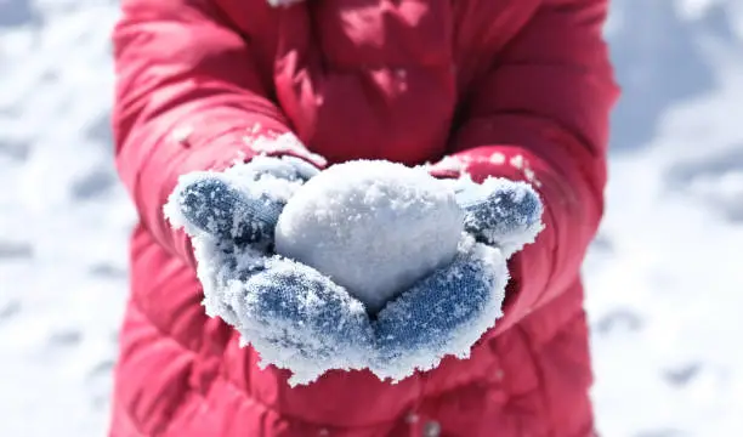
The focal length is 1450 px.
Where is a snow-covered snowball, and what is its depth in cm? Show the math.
Location: (373, 228)
Edges: (276, 228), (463, 226)
Span in the image = sqrt((463 - 276)**2 + (228 - 226)**2) = 187 px
True span ~ 10.0 cm
Distance = focal length * true span / span in the image = 1450 * 10.0 / 187 = 77.5 cm
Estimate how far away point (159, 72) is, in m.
1.007
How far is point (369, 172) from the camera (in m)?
0.784
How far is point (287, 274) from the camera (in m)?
0.758
